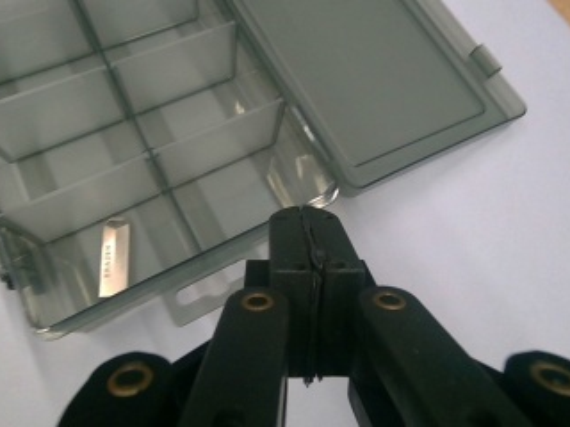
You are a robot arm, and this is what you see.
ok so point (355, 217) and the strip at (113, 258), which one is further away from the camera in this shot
Point (355, 217) lies farther out.
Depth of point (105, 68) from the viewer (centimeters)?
Approximately 16.6 centimeters.
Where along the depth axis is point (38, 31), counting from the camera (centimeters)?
I'd estimate 18.5 centimeters.
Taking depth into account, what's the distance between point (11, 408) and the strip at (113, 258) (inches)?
Close to 2.9 inches.
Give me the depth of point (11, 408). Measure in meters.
Looks like 0.155 meters.
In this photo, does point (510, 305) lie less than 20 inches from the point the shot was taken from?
yes
